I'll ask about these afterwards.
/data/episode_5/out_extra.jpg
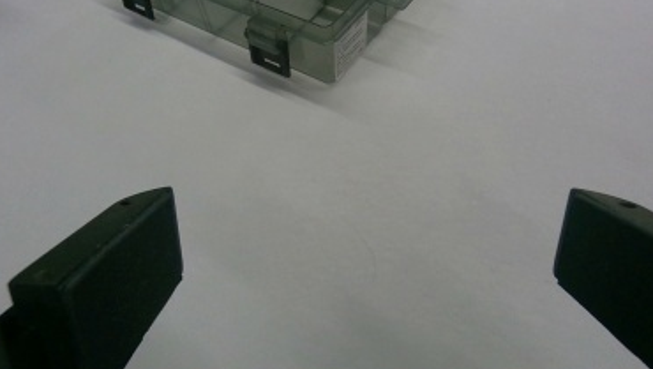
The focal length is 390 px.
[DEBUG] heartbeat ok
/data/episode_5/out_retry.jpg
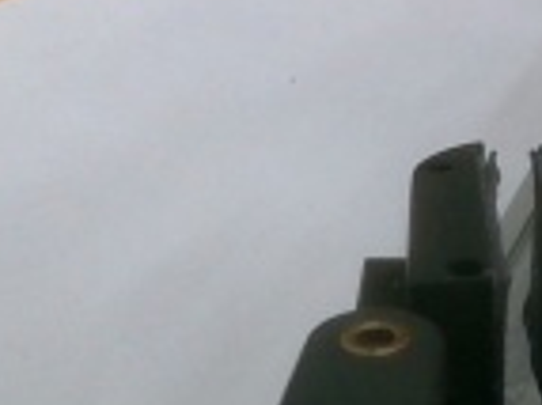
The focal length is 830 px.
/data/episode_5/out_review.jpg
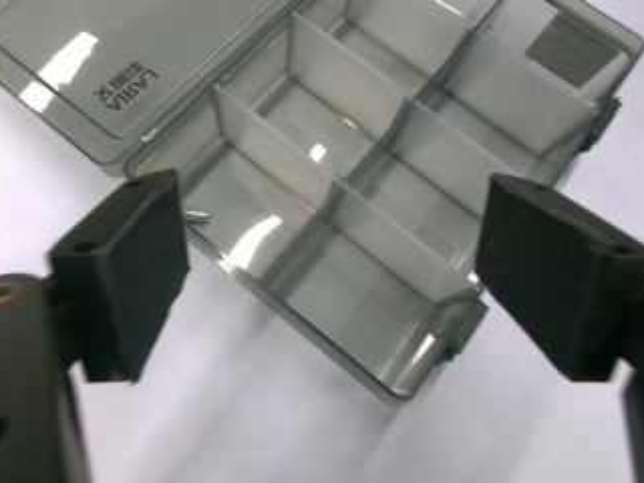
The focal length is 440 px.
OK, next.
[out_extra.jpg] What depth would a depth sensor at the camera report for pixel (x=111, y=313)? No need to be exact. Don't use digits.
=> Sixty-six millimetres.
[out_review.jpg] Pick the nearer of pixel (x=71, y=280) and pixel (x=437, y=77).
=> Pixel (x=71, y=280).
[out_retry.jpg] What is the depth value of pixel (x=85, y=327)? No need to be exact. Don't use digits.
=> Two hundred eighteen millimetres.
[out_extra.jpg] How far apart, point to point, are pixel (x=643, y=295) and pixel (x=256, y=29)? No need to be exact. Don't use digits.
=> One hundred ninety-nine millimetres.
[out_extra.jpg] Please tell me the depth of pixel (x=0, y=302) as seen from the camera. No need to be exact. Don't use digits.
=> One hundred seventy-seven millimetres.
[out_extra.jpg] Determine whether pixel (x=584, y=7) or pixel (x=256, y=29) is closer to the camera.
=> Pixel (x=256, y=29).
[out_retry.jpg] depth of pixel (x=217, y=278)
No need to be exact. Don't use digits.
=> Two hundred thirty millimetres.
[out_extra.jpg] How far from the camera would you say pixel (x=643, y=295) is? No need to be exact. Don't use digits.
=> Seventy-one millimetres.
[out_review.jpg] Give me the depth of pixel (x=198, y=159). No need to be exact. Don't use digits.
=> Two hundred one millimetres.
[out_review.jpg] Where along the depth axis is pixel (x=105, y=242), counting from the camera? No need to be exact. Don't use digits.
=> Seventy-one millimetres.
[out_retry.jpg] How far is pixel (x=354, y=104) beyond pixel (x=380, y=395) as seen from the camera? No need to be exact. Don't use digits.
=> Two hundred eight millimetres.
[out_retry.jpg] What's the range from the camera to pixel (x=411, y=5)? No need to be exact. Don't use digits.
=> Three hundred seventeen millimetres.
